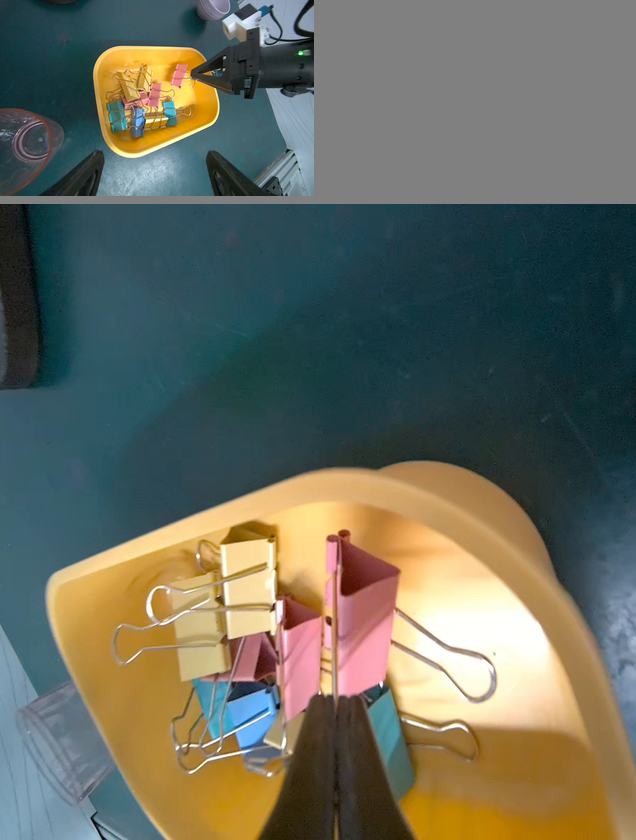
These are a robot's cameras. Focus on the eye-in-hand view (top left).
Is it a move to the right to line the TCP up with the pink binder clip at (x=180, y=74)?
Yep
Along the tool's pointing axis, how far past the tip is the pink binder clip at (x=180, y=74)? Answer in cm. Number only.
19.4
